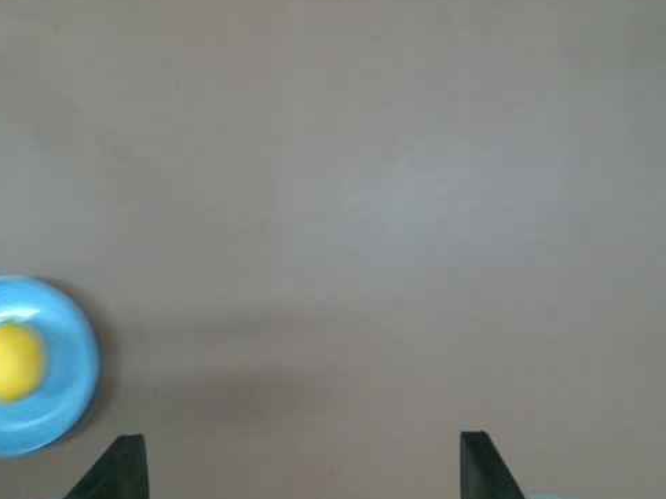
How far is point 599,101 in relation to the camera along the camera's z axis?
609mm

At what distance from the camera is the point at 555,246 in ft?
2.000

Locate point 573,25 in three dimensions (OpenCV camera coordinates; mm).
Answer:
(279, -261, 610)

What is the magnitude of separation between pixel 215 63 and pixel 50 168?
0.230 m

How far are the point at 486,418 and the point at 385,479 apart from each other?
135 millimetres

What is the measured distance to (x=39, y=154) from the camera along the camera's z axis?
62.6 centimetres

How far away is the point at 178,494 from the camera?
619 millimetres

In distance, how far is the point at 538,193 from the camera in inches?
24.03

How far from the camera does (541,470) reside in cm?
60.8

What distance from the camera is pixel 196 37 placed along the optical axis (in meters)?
0.621

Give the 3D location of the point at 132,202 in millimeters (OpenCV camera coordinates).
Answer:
(-233, -55, 623)

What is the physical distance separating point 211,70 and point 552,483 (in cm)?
62.1

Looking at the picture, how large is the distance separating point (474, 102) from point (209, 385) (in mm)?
449

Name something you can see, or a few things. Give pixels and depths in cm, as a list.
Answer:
- blue plate [65, 327]: 61.2 cm
- lemon [8, 362]: 55.5 cm

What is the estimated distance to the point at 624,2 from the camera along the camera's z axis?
60.8 centimetres
